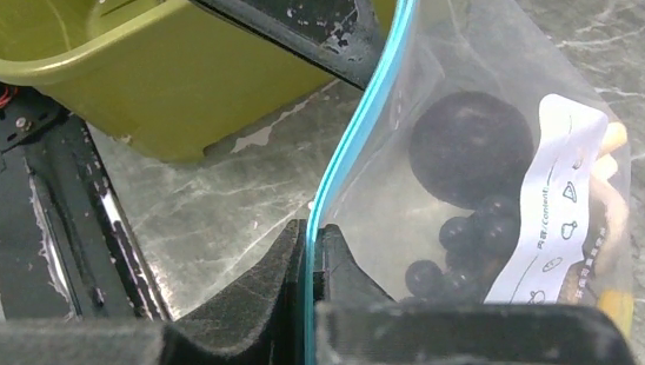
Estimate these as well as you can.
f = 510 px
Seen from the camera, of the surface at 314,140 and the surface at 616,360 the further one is the surface at 314,140.
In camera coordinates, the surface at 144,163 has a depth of 449 mm.
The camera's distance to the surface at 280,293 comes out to 93 mm.
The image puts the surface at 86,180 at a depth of 454 mm.
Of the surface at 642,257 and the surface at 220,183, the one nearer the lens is the surface at 642,257.
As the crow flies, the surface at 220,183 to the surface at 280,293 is 337 mm.
